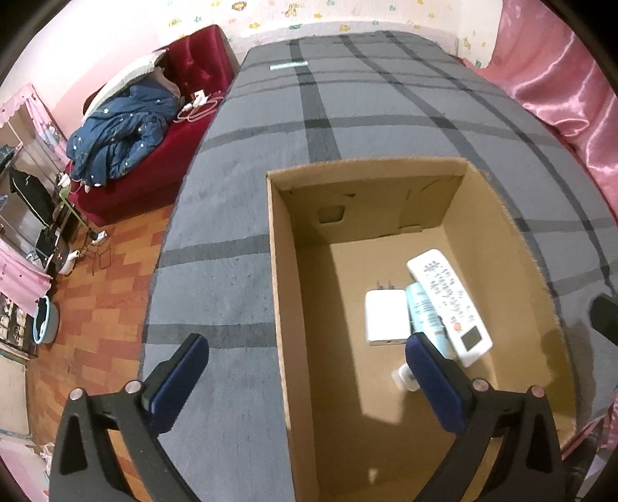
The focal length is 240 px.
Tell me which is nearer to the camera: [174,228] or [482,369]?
[482,369]

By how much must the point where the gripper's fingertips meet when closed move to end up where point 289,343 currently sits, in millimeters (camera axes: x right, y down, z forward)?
(-9, 11, 7)

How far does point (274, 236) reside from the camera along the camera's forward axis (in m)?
0.17

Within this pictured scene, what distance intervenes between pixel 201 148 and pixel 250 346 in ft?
1.51

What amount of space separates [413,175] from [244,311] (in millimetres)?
234

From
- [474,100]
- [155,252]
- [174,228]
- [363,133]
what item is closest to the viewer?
[174,228]

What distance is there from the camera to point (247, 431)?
0.19m

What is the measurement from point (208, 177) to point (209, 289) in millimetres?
235

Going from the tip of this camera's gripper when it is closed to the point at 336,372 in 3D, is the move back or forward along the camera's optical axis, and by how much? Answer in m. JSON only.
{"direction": "forward", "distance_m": 0.088}

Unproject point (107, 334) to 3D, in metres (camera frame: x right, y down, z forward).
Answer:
(-1.088, 0.368, 0.937)

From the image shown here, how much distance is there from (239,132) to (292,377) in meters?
0.52

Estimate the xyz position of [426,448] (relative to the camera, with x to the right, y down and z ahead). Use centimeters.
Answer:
(12.5, 18.5, 16.7)

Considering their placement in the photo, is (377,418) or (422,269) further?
(422,269)

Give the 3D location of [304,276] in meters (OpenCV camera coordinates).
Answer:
(0.000, 0.010, 0.274)

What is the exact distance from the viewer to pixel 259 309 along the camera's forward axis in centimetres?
26.0

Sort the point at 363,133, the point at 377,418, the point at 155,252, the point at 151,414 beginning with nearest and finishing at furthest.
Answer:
the point at 151,414 < the point at 377,418 < the point at 363,133 < the point at 155,252

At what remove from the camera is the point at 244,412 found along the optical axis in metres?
0.20

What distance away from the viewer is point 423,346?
9.5cm

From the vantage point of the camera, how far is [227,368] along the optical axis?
0.755 ft

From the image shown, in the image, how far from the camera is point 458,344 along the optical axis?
0.20 metres

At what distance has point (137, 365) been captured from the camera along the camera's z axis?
0.84 m

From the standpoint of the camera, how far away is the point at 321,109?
1.585 ft

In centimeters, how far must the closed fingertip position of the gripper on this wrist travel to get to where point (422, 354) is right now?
6.5

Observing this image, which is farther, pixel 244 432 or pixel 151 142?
pixel 151 142

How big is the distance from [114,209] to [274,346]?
64.24 inches

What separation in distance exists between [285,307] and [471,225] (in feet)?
0.74

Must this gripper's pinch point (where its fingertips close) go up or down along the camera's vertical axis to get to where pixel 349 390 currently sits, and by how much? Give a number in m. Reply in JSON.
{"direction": "down", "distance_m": 0.086}
